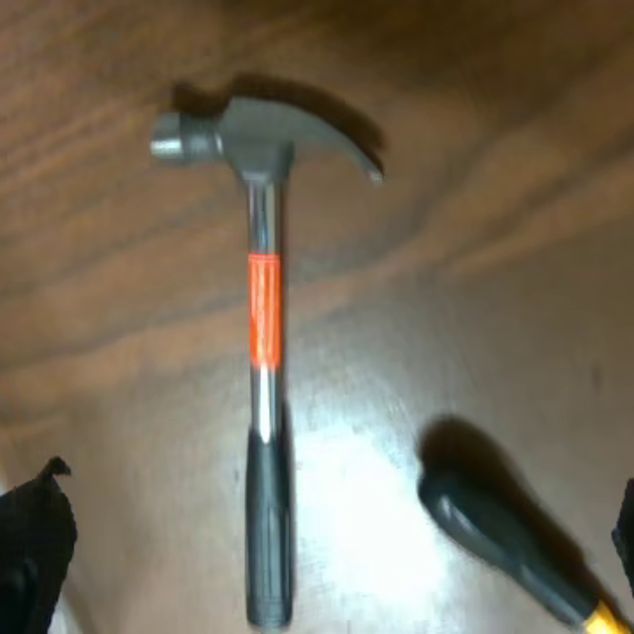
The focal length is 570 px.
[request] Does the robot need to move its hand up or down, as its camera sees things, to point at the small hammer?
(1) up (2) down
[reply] 1
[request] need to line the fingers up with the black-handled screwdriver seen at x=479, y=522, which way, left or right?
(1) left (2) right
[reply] 2
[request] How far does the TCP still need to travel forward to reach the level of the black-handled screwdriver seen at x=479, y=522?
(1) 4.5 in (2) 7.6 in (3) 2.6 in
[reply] 3
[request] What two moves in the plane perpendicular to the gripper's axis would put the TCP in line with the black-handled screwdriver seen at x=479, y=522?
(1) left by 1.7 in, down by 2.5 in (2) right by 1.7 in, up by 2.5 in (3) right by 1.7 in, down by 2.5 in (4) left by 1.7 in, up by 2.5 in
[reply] 3
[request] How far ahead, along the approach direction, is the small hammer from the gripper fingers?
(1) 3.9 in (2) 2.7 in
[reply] 1
